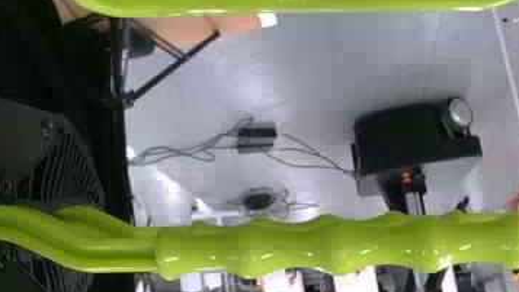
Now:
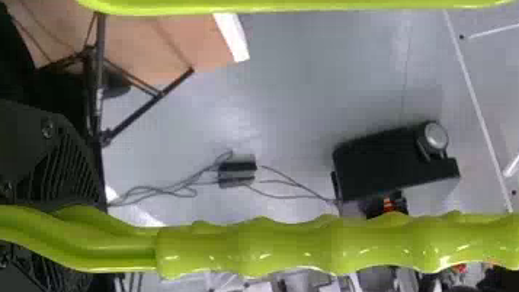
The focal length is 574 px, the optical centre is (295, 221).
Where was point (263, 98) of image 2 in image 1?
[287, 65]
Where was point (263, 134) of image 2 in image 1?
[285, 102]
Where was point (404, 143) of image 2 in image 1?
[427, 118]
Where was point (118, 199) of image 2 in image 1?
[136, 158]
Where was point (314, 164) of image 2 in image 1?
[334, 135]
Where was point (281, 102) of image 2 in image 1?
[305, 70]
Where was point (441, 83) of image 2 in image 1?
[469, 59]
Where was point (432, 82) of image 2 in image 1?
[461, 57]
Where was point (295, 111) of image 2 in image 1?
[319, 80]
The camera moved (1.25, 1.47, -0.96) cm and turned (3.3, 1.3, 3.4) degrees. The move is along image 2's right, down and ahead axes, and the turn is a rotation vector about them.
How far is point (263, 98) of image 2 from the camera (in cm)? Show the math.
Same point in image 1: (287, 65)
Lens distortion: small
With the camera's turn undone = (287, 65) rotated by (-3.3, -1.3, -3.4) degrees = (266, 101)
Parallax in x = 266 - 263 = 3 px, too small to triangulate
Estimated depth ≈ 222.7 cm
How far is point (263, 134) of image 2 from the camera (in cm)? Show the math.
Same point in image 1: (285, 102)
Lens distortion: small
With the camera's turn undone = (285, 102) rotated by (-3.3, -1.3, -3.4) degrees = (266, 137)
Parallax in x = 266 - 263 = 3 px, too small to triangulate
Estimated depth ≈ 255.1 cm
